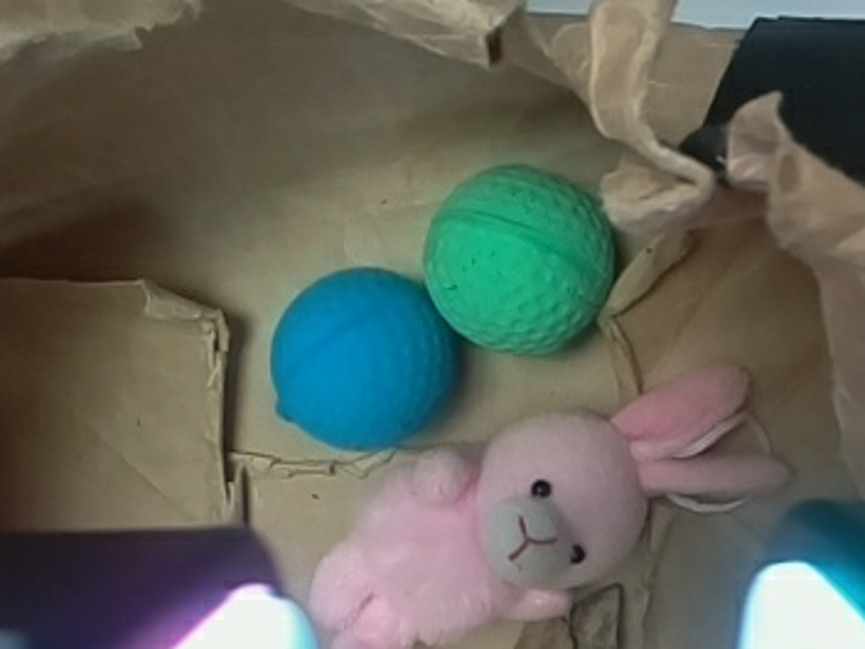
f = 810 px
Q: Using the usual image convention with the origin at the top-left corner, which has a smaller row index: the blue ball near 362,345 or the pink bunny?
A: the blue ball
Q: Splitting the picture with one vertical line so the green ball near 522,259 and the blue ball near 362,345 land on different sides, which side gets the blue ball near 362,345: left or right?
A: left
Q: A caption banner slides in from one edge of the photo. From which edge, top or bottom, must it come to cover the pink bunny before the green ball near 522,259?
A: bottom
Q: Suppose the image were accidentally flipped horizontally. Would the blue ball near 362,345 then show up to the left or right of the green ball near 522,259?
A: right
